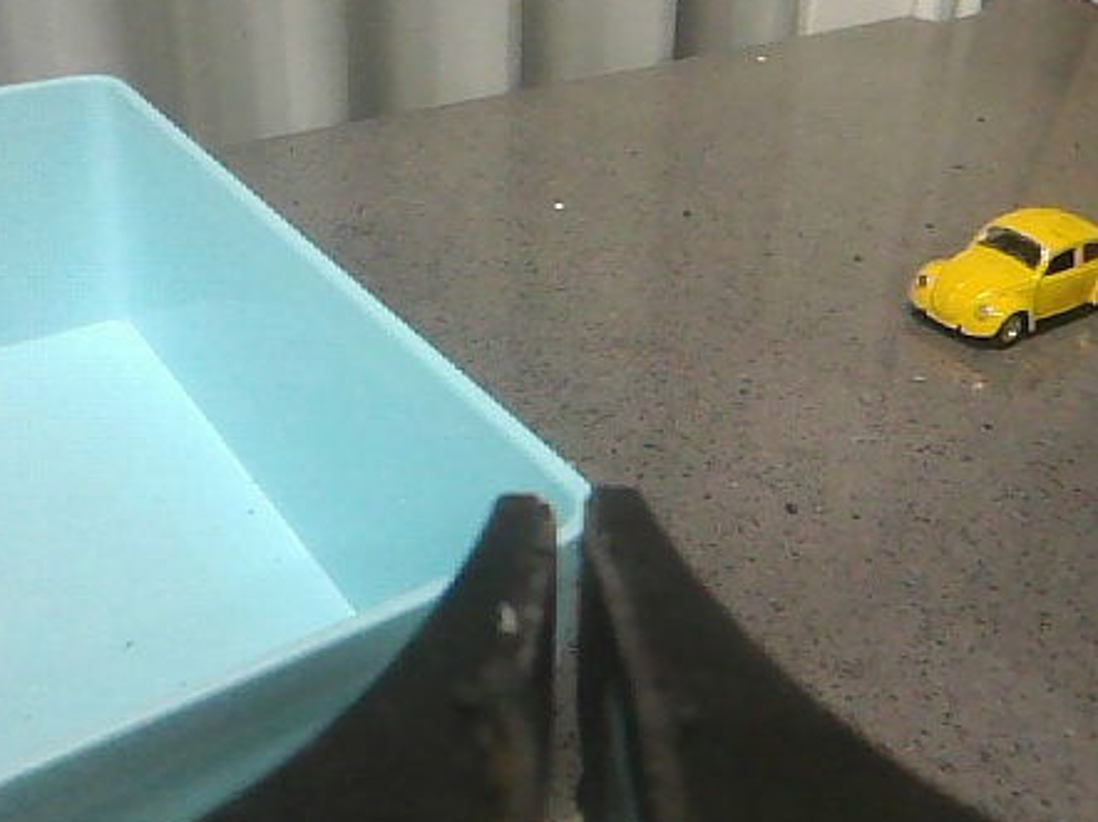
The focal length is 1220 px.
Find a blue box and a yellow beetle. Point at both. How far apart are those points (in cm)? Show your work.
Blue box: at (125, 487), depth ≈ 39.2 cm
Yellow beetle: at (1037, 264), depth ≈ 51.7 cm
Offset across the image ≈ 34.6 cm
Depth offset = 51.7 - 39.2 = 12.5 cm
Distance = sqrt(offset across the image^2 + depth offset^2) = sqrt(34.6^2 + 12.5^2) = 36.8 cm
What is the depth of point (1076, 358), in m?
0.506
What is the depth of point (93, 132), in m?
0.444
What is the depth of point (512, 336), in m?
0.503
